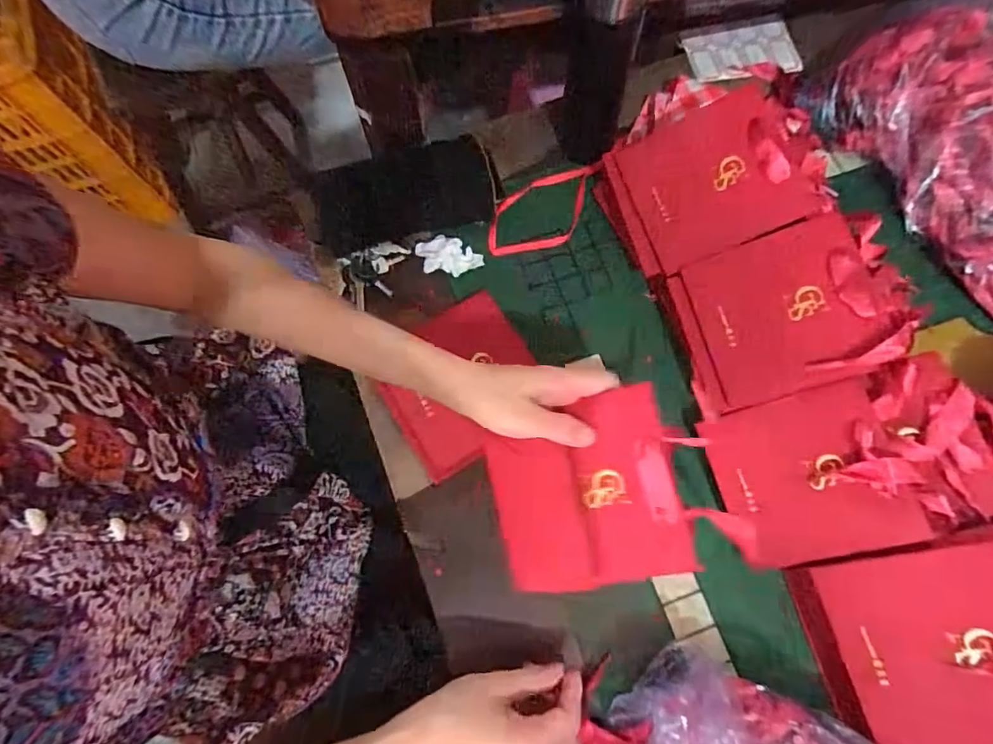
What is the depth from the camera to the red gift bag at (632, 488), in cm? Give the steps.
Edge pixels: (514, 585), (753, 527)
Physical size across the view ~ 18.8 cm
Apparent size = sqrt((753 - 514)**2 + (585 - 527)**2) = 246 px
Focal length ~ 510 px
Depth = focal length * physical size / apparent size = 510 * 18.8 / 246 = 39.0 cm
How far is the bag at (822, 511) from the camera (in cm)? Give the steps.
Edge pixels: (741, 549), (915, 496)
Physical size across the view ~ 16.1 cm
Apparent size = sqrt((915 - 741)**2 + (549 - 496)**2) = 182 px
Depth = focal length * physical size / apparent size = 510 * 16.1 / 182 = 45.1 cm
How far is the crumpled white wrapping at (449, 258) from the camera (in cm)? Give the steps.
Edge pixels: (413, 251), (484, 261)
Physical size across the view ~ 7.8 cm
Apparent size = sqrt((484 - 413)**2 + (261 - 251)**2) = 72 px
Depth = focal length * physical size / apparent size = 510 * 7.8 / 72 = 55.2 cm
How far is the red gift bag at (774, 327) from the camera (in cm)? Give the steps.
Edge pixels: (686, 352), (905, 280)
Physical size across the view ~ 21.5 cm
Apparent size = sqrt((905 - 686)**2 + (352 - 280)**2) = 231 px
Depth = focal length * physical size / apparent size = 510 * 21.5 / 231 = 47.5 cm
